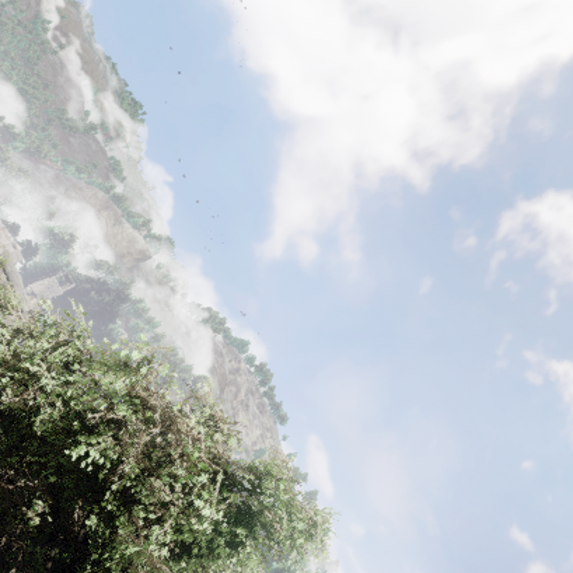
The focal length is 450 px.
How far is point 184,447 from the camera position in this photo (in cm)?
493

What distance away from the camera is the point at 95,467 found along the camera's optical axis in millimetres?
5632

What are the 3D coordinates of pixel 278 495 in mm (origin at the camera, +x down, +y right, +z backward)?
(2874, -91, -5911)

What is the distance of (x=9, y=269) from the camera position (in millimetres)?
18905

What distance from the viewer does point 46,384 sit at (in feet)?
23.0

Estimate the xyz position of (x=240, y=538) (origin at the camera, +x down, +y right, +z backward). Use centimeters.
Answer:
(391, -68, -669)

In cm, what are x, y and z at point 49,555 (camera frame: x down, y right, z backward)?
(406, -347, -686)

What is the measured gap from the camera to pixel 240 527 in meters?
6.45

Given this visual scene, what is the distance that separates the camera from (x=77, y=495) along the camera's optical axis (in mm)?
5536

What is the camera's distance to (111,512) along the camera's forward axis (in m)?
5.39

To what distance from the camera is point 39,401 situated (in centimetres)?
693

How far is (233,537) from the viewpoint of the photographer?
645 cm

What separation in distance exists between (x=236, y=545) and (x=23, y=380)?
149 inches
